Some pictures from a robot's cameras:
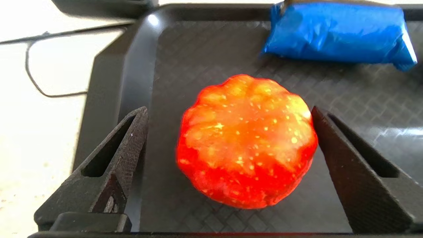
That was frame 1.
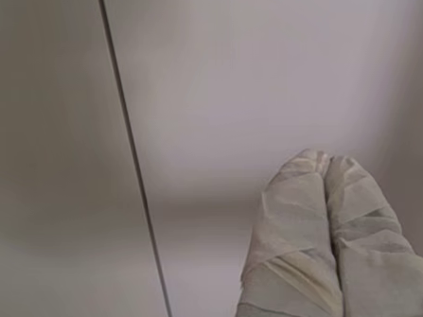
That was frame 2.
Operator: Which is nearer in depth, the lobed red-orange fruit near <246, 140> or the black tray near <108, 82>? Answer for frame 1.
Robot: the lobed red-orange fruit
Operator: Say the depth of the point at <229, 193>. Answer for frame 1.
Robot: 10 centimeters
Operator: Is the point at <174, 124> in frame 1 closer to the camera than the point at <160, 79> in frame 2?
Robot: yes
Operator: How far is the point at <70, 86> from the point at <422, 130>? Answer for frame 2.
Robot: 34 centimeters
